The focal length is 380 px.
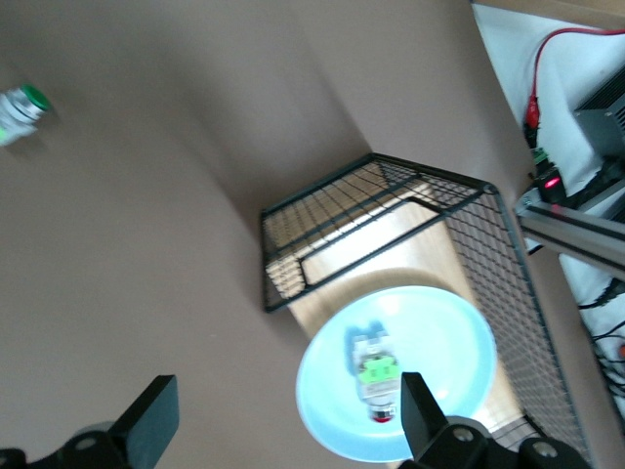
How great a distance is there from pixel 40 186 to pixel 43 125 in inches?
2.59

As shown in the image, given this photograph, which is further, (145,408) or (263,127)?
(263,127)

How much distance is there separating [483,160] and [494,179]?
0.099 ft

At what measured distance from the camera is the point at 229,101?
0.416 meters

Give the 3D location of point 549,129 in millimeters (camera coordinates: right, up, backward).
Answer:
(303, 142, -487)

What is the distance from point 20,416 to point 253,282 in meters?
0.355

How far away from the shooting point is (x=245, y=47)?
1.318ft

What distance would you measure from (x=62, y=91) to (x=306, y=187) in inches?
10.87

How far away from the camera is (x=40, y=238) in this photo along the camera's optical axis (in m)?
0.430

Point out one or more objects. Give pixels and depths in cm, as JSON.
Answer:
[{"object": "plate", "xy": [444, 337], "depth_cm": 35.5}, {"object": "red button", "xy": [378, 382], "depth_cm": 33.0}, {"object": "green-and-silver switch", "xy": [20, 108], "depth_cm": 36.8}]

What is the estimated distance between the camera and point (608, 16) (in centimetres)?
41.8

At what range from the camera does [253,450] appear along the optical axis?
56.3cm

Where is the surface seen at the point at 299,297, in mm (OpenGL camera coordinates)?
(-10, -36, -231)

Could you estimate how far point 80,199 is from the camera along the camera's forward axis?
1.390 ft

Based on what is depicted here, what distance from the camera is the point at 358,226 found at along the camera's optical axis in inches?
10.77

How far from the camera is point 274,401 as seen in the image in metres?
0.542

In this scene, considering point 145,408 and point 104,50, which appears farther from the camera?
point 104,50

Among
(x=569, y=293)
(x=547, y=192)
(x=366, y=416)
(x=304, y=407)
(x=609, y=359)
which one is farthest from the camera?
(x=609, y=359)
